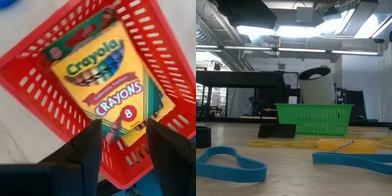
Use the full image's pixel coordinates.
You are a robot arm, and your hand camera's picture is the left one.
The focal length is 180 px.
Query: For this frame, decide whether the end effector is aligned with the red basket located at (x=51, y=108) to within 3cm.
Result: no
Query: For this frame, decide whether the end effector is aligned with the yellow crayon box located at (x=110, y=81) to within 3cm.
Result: yes
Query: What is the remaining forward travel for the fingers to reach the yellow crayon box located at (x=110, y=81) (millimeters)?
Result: 62mm
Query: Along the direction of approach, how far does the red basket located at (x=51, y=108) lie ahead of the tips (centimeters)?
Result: 2.9cm
